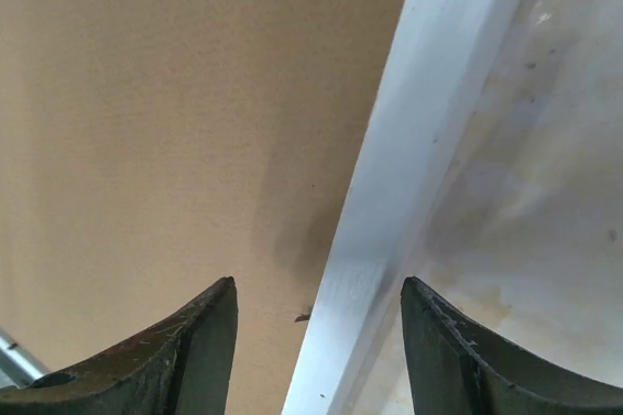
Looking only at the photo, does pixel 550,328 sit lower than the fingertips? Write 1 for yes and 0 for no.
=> 1.
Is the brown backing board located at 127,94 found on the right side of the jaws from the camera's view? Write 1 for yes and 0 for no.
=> 0
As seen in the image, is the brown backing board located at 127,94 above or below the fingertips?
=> The brown backing board located at 127,94 appears above the fingertips in the image.
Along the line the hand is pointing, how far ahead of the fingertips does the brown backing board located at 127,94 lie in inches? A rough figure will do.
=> Estimated 3 inches.
